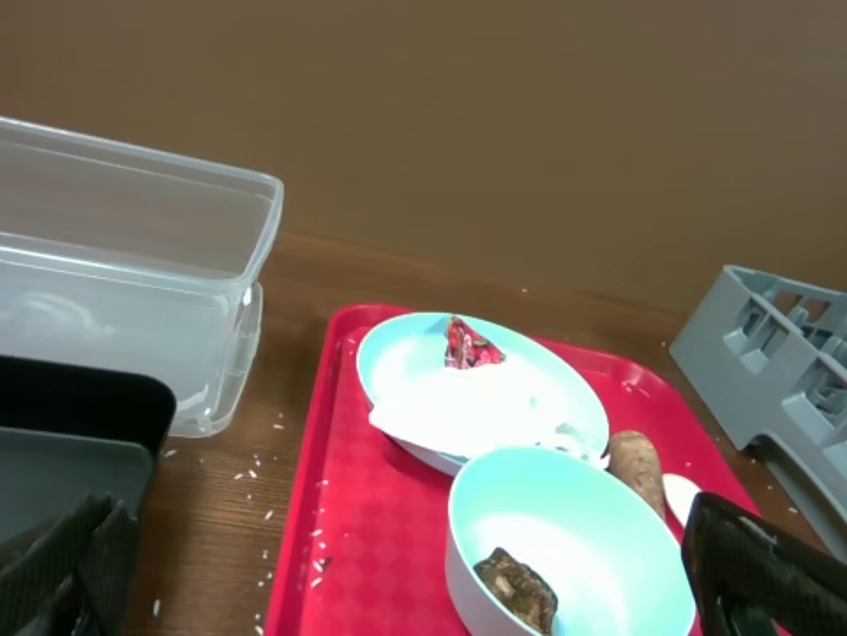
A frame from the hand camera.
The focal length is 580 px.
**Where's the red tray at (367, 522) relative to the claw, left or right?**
The answer is left.

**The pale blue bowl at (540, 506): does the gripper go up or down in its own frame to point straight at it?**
Move down.

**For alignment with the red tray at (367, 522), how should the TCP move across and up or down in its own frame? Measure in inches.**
Move 0.9 in to the left and 6.3 in down.

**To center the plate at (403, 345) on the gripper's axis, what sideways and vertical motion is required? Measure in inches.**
In the tool frame, pointing the fingers straight at the plate at (403, 345) calls for a shift of 0.2 in to the left and 5.5 in down.

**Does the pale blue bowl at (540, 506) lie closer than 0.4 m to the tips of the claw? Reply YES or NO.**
YES

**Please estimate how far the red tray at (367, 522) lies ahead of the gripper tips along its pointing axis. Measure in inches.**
6.2 in or so.

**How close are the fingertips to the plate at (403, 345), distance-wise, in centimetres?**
Approximately 34.6 cm.

